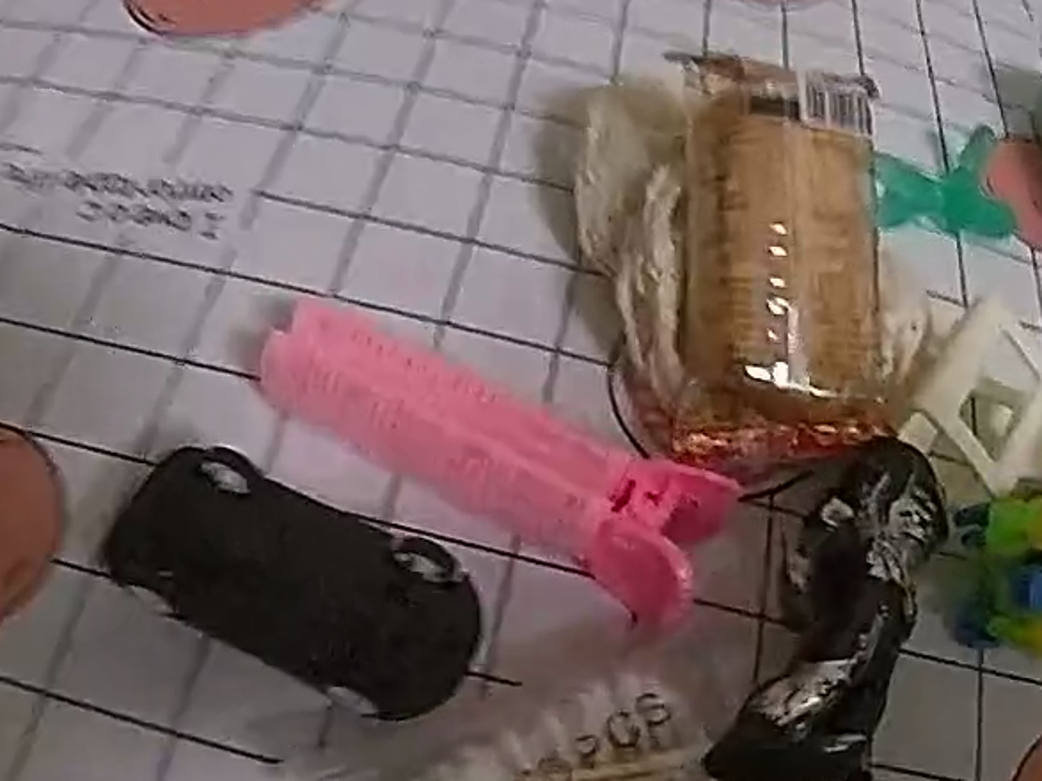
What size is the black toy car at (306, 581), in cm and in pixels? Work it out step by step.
Actual size ≈ 7.3 cm
Edges: (133, 494), (468, 662)
Size in the image = √((468 - 133)² + (662 - 494)²) = 375 px
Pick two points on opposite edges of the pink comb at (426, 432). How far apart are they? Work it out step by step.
Actual size ≈ 9.9 cm
Edges: (261, 357), (684, 550)
Size in the image = √((684 - 261)² + (550 - 357)²) = 465 px
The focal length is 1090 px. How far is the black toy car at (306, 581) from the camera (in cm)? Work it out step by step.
Depth = focal length × actual size / size in the image = 1090 × 7.3 / 375 = 21.2 cm
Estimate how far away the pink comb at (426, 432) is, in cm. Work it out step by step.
Depth = focal length × actual size / size in the image = 1090 × 9.9 / 465 = 23.2 cm
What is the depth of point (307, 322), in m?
0.236
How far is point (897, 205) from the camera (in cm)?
30.3
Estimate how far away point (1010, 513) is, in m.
0.220
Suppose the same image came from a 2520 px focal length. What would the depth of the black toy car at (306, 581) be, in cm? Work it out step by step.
Depth = focal length × actual size / size in the image = 2520 × 7.3 / 375 = 49.1 cm
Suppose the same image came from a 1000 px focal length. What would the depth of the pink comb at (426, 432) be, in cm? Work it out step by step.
Depth = focal length × actual size / size in the image = 1000 × 9.9 / 465 = 21.3 cm
